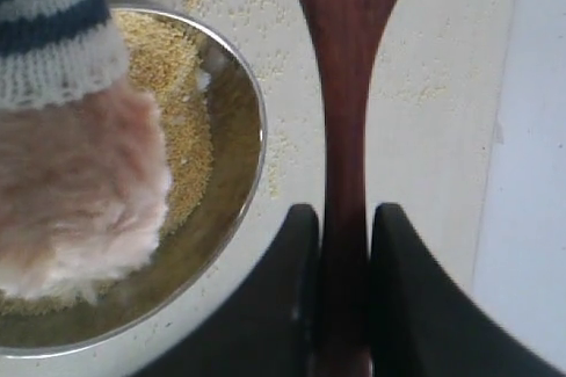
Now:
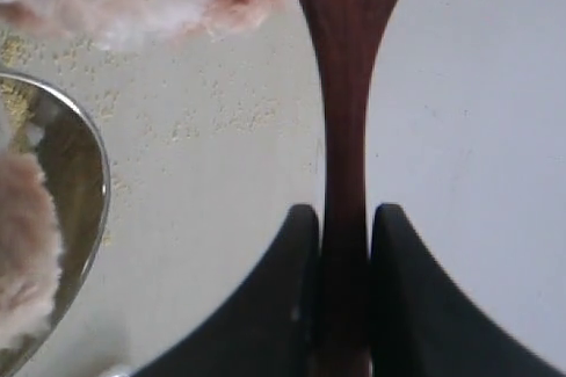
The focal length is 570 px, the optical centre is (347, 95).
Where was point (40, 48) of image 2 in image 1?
[217, 2]
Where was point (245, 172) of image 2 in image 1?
[411, 146]
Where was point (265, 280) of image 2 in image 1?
on the gripper
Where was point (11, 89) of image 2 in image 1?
[181, 34]
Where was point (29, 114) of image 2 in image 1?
[198, 59]
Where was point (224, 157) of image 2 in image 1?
[390, 128]
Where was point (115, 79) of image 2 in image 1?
[285, 38]
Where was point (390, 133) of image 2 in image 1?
out of view
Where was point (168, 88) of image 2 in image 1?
hidden
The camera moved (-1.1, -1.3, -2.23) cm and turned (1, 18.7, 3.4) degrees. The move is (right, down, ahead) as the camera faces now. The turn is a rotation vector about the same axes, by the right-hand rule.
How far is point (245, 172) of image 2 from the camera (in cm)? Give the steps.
Same point in image 1: (411, 146)
Lens distortion: small
Without the rotation = (411, 146) rotated by (-1, -18.7, -3.4) degrees = (226, 159)
Parallax in x = 226 - 245 = -19 px
Pixels from centre = 226 - 347 = -121 px
Depth = (focal length × move right - pixels from centre × move ahead) / parallax = (570 × (-1.1) - (-121) × (-2.23)) / (-19) = (-627 - 269.83) / (-19) = -896.83 / (-19) = 47.2 cm
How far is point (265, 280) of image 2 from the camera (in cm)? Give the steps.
Same point in image 1: it moves with the camera, so can't triangulate
Estimated depth ≈ 8.6 cm
